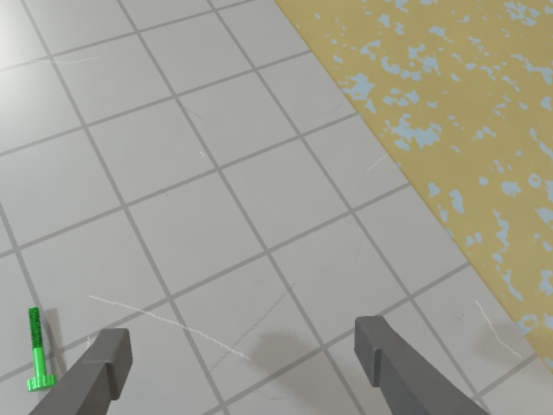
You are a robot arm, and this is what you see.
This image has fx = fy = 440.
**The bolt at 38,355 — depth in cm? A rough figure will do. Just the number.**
15

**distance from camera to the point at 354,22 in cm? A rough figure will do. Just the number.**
28

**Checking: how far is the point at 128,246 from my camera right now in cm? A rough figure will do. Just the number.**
18

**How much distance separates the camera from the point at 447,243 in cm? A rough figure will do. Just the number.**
22

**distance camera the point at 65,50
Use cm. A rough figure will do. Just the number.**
22

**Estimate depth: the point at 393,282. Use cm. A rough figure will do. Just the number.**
20

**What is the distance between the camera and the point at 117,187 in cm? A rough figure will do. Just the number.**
19

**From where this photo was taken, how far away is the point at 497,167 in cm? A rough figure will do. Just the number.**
25

